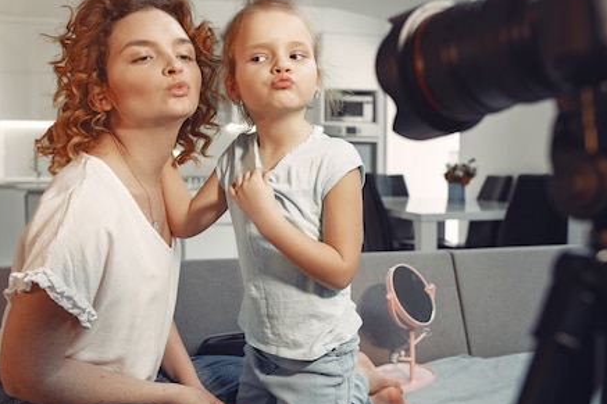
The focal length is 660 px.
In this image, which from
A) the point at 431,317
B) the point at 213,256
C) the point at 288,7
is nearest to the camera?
the point at 288,7

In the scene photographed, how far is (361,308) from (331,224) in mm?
639

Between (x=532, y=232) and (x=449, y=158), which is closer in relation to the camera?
(x=532, y=232)

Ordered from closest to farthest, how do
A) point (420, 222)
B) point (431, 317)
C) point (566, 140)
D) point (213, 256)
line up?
point (566, 140) → point (431, 317) → point (420, 222) → point (213, 256)

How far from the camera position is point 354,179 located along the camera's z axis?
1086mm

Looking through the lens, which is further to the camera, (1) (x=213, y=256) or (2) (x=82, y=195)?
(1) (x=213, y=256)

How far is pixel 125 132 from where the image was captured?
1053 mm

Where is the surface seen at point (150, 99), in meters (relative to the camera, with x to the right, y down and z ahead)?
(-0.23, -0.16, 1.01)

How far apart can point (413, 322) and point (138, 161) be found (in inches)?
30.5

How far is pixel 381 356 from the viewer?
5.45 feet

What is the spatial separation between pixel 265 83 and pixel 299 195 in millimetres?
189

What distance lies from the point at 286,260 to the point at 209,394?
28cm

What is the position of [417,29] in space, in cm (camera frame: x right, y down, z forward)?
(10, -15, 58)

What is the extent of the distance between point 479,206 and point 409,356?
7.67 feet

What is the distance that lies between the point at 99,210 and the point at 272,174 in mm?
303

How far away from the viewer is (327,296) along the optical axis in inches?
42.8

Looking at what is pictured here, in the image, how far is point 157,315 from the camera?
1.02m

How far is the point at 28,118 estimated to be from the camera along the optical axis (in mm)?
5129

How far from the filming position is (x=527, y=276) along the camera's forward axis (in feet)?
6.00

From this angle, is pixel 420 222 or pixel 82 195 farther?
pixel 420 222

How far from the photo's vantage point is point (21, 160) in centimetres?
523

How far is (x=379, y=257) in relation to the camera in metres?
1.71

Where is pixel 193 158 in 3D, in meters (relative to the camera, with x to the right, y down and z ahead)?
(-0.22, -0.09, 1.30)
